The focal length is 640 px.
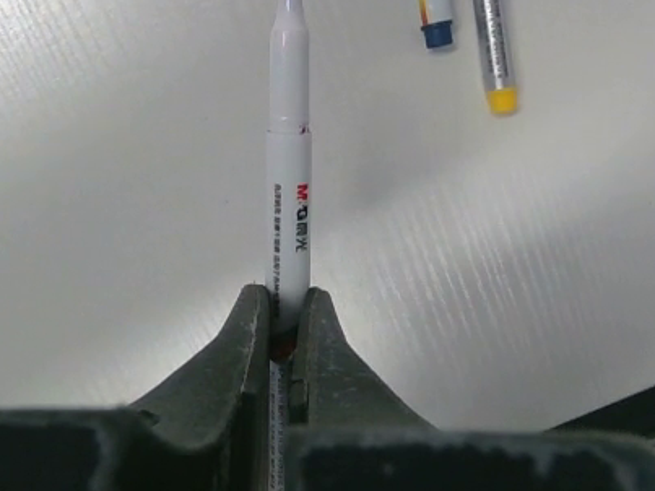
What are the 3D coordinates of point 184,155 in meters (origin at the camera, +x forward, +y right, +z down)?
(0.214, -0.048, -0.031)

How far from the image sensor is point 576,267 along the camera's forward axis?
0.767 ft

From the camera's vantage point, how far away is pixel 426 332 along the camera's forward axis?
0.235 metres

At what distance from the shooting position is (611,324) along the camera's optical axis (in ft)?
0.787

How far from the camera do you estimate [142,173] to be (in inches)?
8.45

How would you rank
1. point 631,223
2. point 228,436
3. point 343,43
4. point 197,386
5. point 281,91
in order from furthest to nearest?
1. point 631,223
2. point 343,43
3. point 281,91
4. point 197,386
5. point 228,436

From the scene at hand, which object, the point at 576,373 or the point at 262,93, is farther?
the point at 576,373

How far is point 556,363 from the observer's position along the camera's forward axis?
24.2 cm

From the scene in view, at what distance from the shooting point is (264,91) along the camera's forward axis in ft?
0.693

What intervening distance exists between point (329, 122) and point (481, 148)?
5.4 cm

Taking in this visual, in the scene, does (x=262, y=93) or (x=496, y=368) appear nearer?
(x=262, y=93)

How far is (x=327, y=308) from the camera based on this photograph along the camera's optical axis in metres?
0.128

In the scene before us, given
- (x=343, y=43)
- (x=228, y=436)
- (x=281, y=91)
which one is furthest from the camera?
(x=343, y=43)

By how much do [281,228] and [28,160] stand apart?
0.120 m

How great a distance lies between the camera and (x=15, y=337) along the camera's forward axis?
22.5cm

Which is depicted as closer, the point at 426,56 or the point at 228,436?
the point at 228,436

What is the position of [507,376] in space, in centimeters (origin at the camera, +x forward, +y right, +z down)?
(24.2, 6.8, 4.9)

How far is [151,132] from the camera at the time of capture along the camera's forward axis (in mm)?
212

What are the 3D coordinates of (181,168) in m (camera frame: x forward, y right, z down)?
(0.215, -0.050, -0.026)

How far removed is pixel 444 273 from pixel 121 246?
11.5cm

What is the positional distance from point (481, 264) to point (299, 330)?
0.435ft

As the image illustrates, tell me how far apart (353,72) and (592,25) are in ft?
0.273
